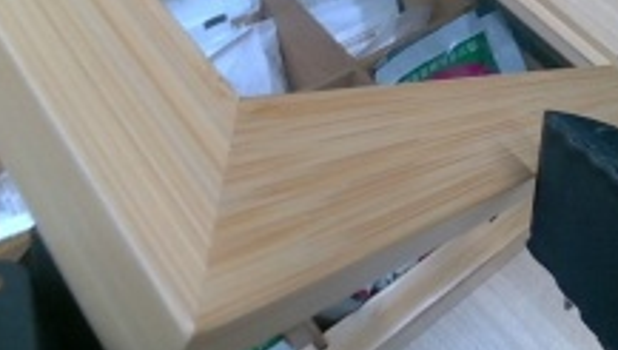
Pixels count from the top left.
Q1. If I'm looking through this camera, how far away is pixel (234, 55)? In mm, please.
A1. 238 millimeters

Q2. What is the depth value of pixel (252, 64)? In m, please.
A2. 0.242 meters

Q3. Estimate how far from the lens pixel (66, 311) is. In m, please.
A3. 0.071 meters

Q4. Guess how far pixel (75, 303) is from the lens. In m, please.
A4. 0.070 meters

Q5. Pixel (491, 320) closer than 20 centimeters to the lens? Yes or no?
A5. no

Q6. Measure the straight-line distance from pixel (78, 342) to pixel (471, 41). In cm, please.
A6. 20.9 centimeters

